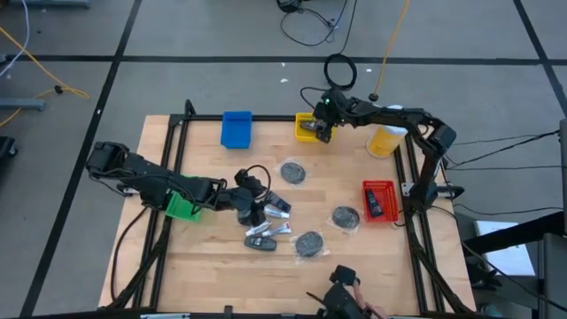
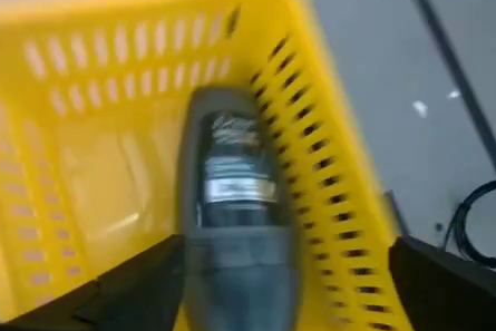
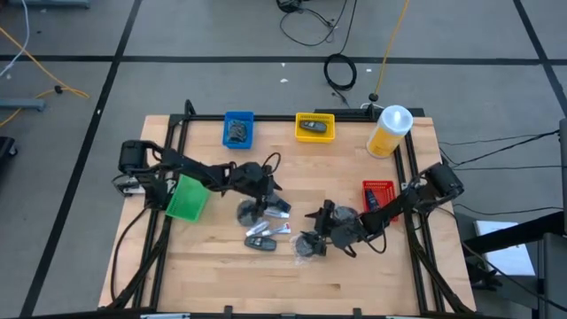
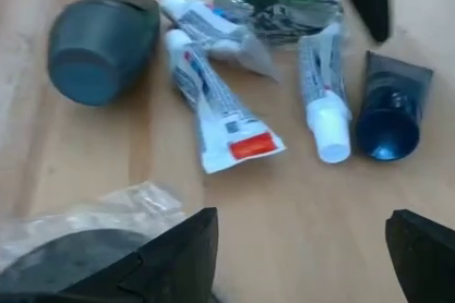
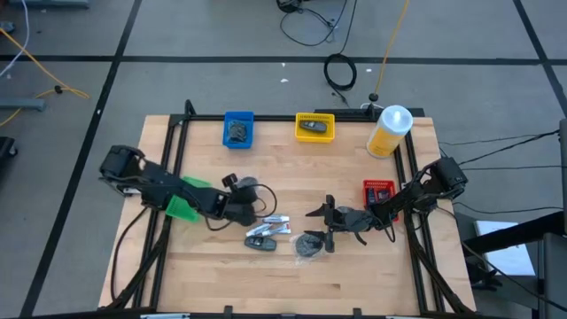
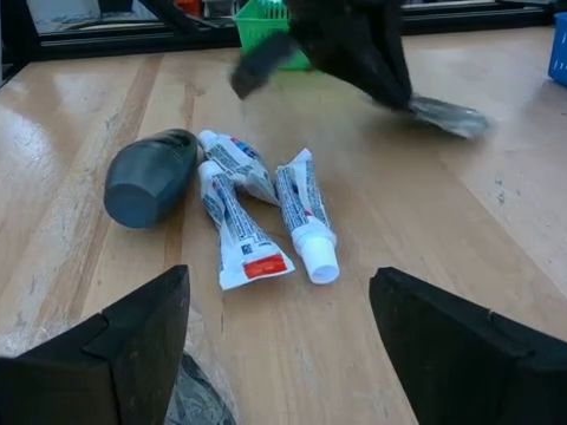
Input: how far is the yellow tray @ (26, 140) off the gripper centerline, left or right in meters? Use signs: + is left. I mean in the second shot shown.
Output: +0.085
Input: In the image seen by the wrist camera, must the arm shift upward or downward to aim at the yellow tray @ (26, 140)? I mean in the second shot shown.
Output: up
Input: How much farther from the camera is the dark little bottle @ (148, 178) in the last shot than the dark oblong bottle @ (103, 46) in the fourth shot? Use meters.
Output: 0.054
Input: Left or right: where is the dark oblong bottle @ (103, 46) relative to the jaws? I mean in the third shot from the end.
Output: left
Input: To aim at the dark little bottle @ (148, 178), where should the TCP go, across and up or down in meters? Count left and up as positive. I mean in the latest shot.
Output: +0.061, +0.001
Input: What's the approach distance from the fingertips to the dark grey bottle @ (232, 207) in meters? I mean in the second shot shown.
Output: 0.014
